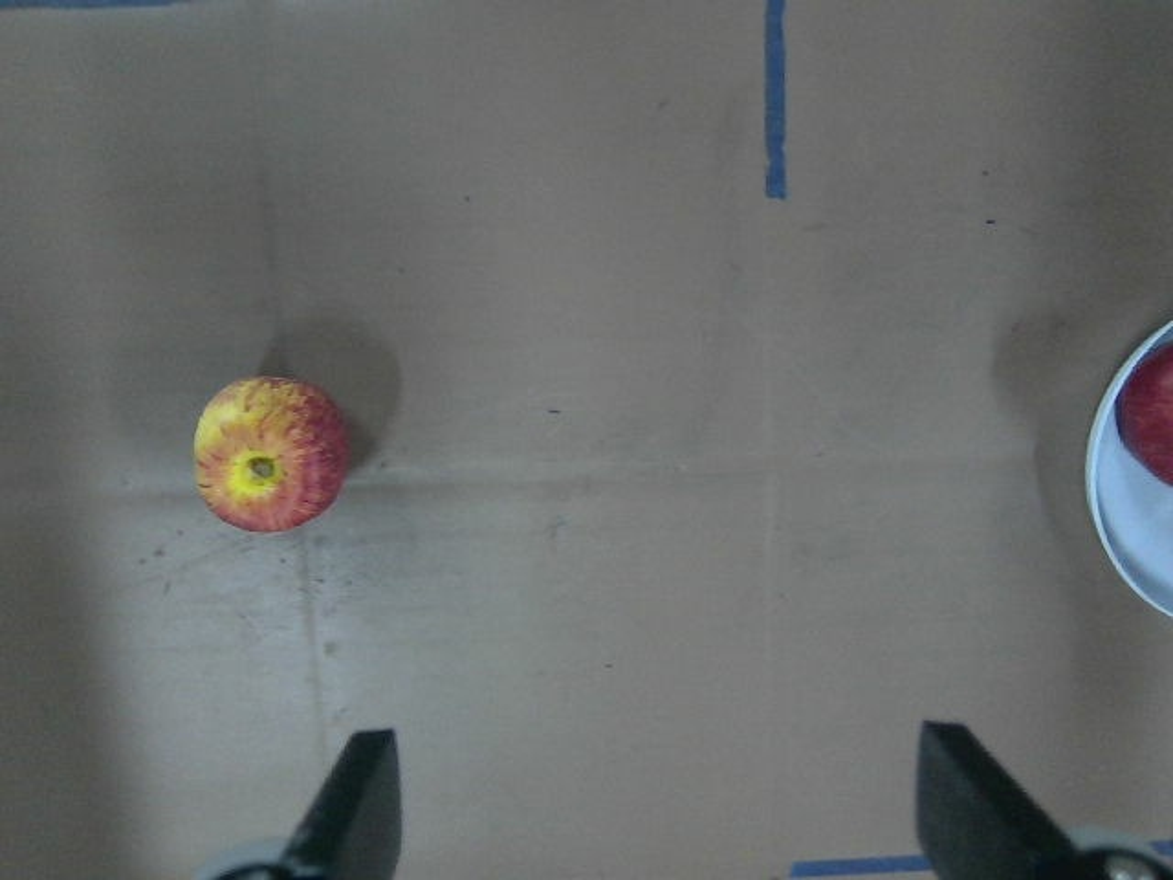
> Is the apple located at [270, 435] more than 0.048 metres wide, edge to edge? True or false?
true
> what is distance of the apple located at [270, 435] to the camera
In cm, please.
Maybe 36.8 centimetres.
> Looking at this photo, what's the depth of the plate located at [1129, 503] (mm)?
The plate located at [1129, 503] sits about 447 millimetres away.
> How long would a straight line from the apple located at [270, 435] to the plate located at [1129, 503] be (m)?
Around 0.432 metres.
